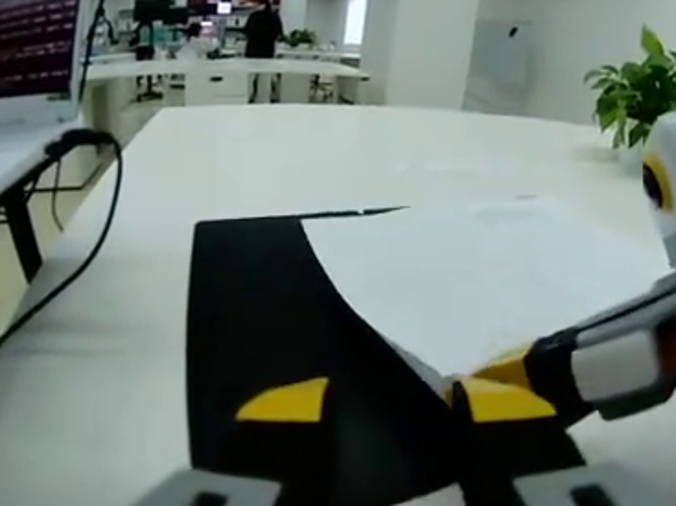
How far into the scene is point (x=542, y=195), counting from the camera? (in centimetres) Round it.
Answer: 53 centimetres.
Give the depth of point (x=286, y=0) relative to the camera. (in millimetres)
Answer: 5710 millimetres.
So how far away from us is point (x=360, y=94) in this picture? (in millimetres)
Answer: 3126 millimetres.
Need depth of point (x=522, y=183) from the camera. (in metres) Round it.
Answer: 0.57 metres.
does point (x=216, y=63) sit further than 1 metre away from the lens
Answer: Yes.
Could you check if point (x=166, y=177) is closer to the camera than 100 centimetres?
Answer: Yes.
